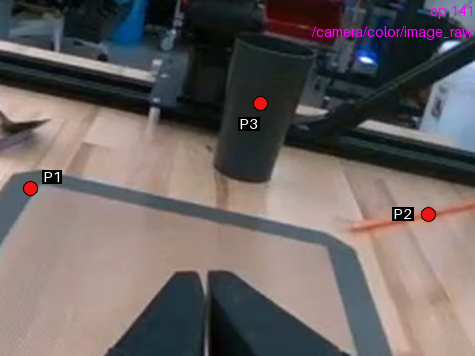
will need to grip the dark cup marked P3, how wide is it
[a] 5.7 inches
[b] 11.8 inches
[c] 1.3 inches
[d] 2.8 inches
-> d
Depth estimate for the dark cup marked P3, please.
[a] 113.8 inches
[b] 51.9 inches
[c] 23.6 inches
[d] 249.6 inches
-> c
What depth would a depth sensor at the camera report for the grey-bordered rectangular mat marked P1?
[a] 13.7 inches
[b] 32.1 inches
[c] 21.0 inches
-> c
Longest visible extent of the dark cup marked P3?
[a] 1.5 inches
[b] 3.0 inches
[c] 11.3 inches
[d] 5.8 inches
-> d
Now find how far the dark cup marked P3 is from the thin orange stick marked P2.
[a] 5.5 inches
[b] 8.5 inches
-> b
